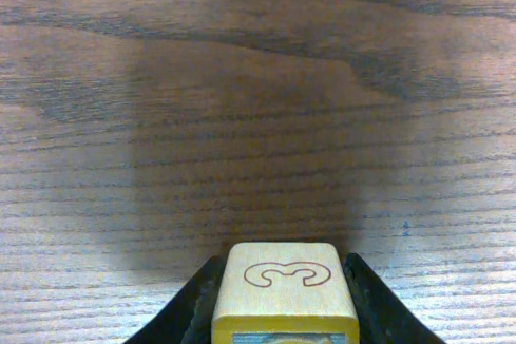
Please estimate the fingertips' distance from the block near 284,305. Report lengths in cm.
2.4 centimeters

